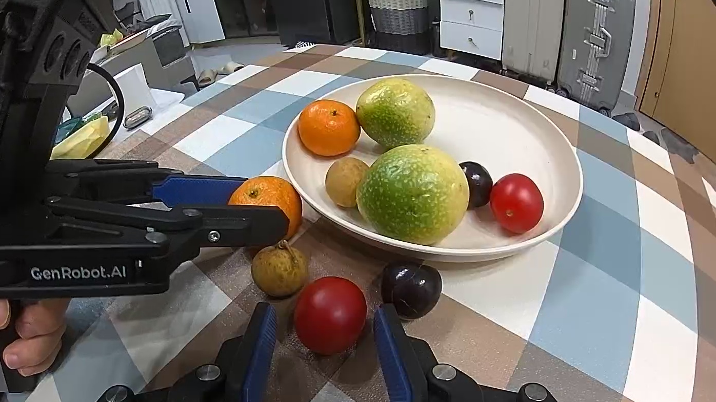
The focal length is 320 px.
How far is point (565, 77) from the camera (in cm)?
100.5
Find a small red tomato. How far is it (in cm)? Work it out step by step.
Pixel: (329, 311)
Edges: (321, 354), (337, 277)
Apparent span = √((337 - 321)² + (354 - 277)²) = 79 px
True span ≈ 3.1 cm
Distance from the camera = focal length × true span / apparent span = 320 × 3.1 / 79 = 12.6 cm
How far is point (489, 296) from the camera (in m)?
0.134
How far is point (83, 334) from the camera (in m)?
0.150
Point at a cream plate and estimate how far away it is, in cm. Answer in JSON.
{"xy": [486, 126], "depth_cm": 21.5}
